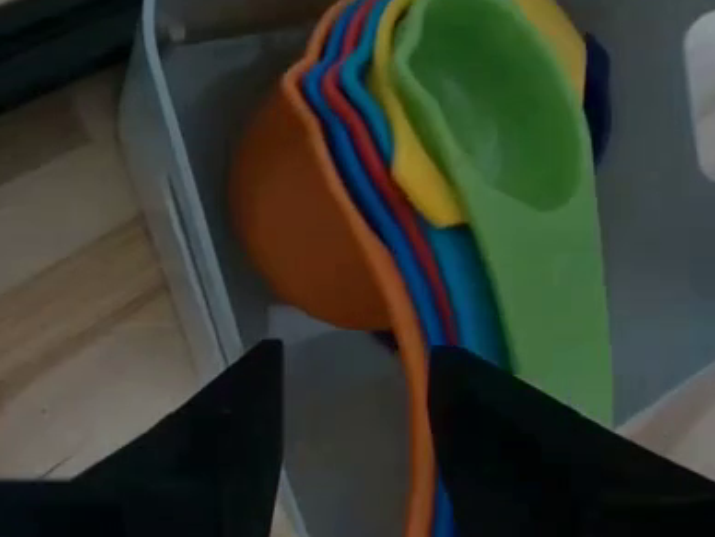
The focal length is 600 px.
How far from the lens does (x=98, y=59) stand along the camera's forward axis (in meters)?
0.155

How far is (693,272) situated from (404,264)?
159 millimetres

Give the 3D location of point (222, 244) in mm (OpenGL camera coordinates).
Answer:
(-43, 8, -187)

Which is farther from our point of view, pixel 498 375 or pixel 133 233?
pixel 133 233

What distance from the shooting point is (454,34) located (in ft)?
0.472

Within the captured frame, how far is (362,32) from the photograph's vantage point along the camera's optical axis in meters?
0.131

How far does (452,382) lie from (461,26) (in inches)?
3.61

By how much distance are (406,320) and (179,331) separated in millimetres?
87

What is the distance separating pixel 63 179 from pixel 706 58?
30.9 cm

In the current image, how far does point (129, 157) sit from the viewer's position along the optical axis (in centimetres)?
16.3

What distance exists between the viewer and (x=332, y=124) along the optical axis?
0.125 m

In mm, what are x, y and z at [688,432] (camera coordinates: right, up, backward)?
(172, -86, -324)

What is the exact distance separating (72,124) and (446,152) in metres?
0.108

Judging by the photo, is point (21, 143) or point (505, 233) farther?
point (21, 143)

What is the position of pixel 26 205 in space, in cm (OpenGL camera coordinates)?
(-9.2, 1.7, -15.8)

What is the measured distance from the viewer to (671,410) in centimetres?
31.6

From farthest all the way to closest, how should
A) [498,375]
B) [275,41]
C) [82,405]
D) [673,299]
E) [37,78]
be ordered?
1. [673,299]
2. [275,41]
3. [82,405]
4. [37,78]
5. [498,375]

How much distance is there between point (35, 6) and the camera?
0.143 metres

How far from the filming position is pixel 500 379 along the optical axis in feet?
0.288

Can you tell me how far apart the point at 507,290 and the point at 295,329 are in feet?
0.302

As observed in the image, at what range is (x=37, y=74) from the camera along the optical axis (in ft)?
0.479

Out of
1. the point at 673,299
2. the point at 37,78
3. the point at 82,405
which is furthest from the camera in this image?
the point at 673,299
